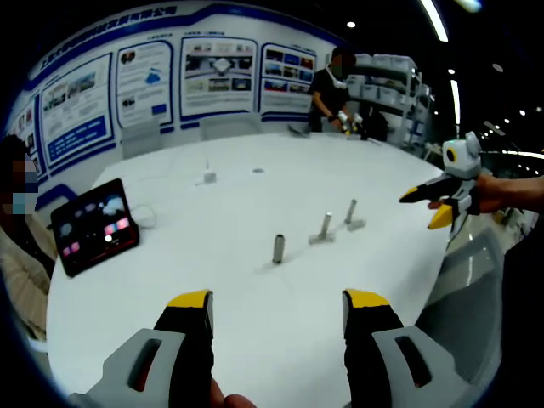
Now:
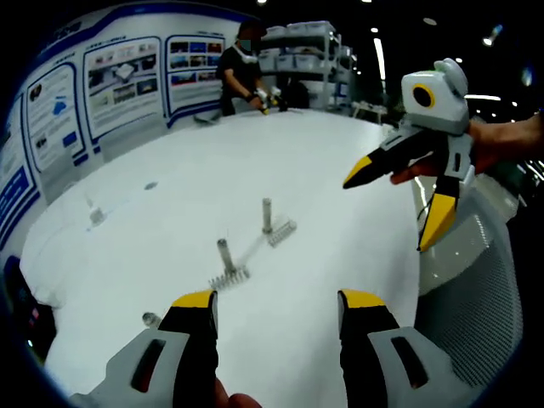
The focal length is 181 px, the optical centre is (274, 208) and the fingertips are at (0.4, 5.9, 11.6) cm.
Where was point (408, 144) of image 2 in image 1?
[441, 184]
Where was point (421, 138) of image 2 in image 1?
[450, 182]
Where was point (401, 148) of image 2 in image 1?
[437, 186]
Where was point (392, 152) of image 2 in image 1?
[431, 187]
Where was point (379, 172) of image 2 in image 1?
[420, 198]
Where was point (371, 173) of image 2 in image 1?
[416, 197]
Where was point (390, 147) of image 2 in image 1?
[430, 184]
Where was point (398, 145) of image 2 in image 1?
[435, 184]
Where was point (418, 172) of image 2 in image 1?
[443, 202]
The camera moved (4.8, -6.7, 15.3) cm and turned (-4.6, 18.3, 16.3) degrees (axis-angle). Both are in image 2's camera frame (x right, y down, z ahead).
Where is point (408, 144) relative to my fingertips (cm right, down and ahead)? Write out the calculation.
Same point in image 1: (441, 184)
Lens distortion: too large to triangulate
Estimated depth ≈ 15.6 cm
Right of the camera ≈ 15.4 cm
Down from the camera ≈ -7.4 cm
Offset = (right, down, depth) − fingertips = (15.4, -7.4, 15.6) − (0.4, 5.9, 11.6) = (15.0, -13.3, 4.0) cm
Between the fingers? no
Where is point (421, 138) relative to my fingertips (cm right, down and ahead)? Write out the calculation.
Same point in image 1: (450, 182)
Lens distortion: too large to triangulate
Estimated depth ≈ 14.4 cm
Right of the camera ≈ 16.7 cm
Down from the camera ≈ -8.0 cm
Offset = (right, down, depth) − fingertips = (16.7, -8.0, 14.4) − (0.4, 5.9, 11.6) = (16.3, -13.9, 2.8) cm
Between the fingers? no
